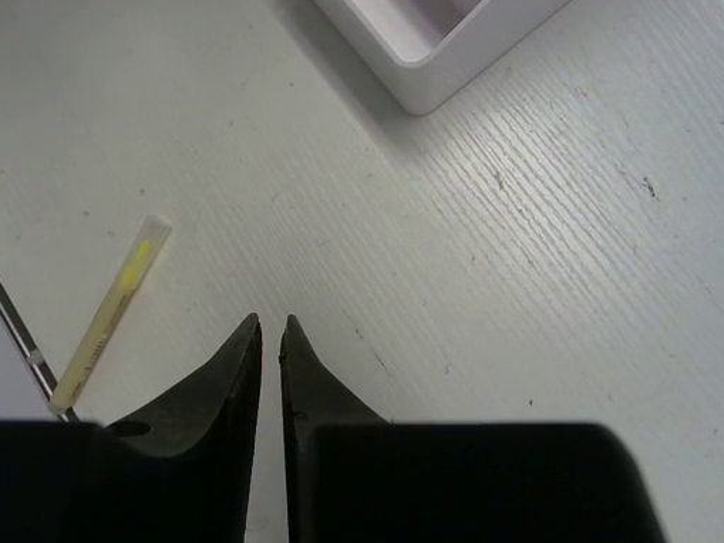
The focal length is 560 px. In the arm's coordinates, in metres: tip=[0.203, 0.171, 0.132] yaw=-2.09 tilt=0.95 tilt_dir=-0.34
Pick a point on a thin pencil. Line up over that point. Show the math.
Thin pencil: at (110, 316)
Where the gripper would land: (342, 311)
Gap right in the image: about -0.121 m
Gap up in the image: about -0.004 m
Image right, in the arm's axes = (cos(yaw), sin(yaw)) = (cos(-2.09), sin(-2.09)) = (-0.496, -0.868)
Image up, in the arm's axes = (-sin(yaw), cos(yaw)) = (0.868, -0.496)
Move = gap right * image right + gap up * image up = -0.121 * (-0.496, -0.868) + (-0.004) * (0.868, -0.496) = (0.057, 0.107) m
New position = tip + move = (0.203, 0.171) + (0.057, 0.107) = (0.260, 0.278) m
Distance to move = sqrt(0.057^2 + 0.107^2) = 0.121 m
Lined up already (within 0.02 m)? 0.121 >= 0.02, so no
